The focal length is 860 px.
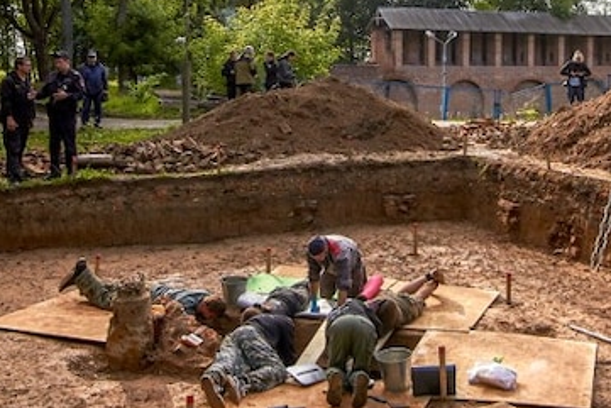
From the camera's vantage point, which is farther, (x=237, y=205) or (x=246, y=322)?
(x=237, y=205)

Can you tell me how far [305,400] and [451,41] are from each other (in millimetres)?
27345

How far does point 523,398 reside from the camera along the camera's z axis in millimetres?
6345

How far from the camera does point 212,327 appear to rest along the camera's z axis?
8035mm

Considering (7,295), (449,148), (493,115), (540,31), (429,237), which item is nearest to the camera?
(7,295)

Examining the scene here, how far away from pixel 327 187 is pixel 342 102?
321cm

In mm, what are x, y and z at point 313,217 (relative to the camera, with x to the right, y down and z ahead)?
(148, 210, 13588)

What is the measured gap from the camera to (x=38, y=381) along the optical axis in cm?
704

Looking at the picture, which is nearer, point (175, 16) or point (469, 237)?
point (469, 237)

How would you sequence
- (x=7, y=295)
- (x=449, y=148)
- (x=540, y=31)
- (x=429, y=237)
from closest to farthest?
1. (x=7, y=295)
2. (x=429, y=237)
3. (x=449, y=148)
4. (x=540, y=31)

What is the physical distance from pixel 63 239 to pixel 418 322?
6217 mm

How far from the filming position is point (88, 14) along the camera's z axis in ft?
92.0

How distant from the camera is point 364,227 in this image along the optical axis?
13638 millimetres

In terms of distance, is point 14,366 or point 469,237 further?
point 469,237

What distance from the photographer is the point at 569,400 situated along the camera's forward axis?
6.27m

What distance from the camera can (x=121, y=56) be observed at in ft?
86.0

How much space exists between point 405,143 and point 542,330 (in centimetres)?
801

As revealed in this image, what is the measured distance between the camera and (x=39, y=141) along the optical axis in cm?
1672

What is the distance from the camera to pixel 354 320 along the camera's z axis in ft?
21.4

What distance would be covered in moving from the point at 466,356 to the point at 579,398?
1.09 m

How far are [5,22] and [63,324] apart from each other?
1270 inches

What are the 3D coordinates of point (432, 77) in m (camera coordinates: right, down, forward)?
(4.81, -4.79, 32.18)

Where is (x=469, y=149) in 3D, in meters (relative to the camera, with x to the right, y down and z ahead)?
(3.03, -1.00, 15.67)
